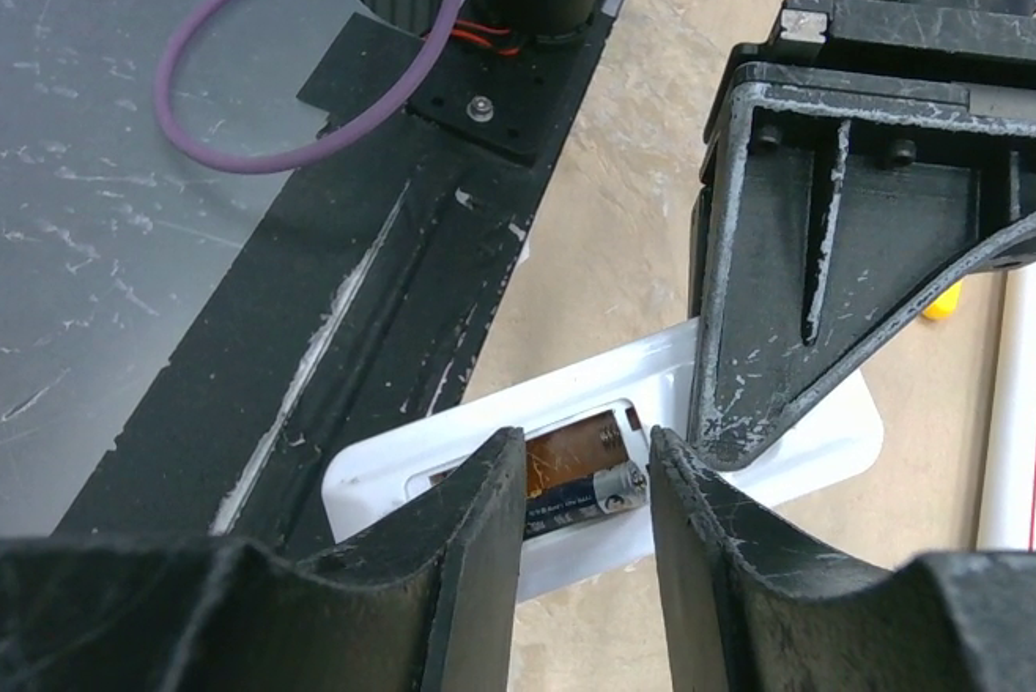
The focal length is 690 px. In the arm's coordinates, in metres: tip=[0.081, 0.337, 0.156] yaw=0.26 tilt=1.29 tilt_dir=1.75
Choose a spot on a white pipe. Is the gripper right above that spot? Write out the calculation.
White pipe: pixel (1022, 399)
Going straight down, the gripper lands at: (574, 458)
Gap right in the image ≈ 0.255 m
Gap up in the image ≈ 0.075 m
Image right, in the arm's axes = (cos(yaw), sin(yaw)) = (cos(0.26), sin(0.26)) = (0.966, 0.257)
Image up, in the arm's axes = (-sin(yaw), cos(yaw)) = (-0.257, 0.966)
Move = gap right · image right + gap up · image up = 0.255 · (0.966, 0.257) + 0.075 · (-0.257, 0.966) = (0.227, 0.138) m
New position = tip + move = (0.081, 0.337) + (0.227, 0.138) = (0.308, 0.475) m
Length of the move = √(0.227² + 0.138²) = 0.266 m
Lined up (within 0.02 m)? 0.266 ≥ 0.02, so no
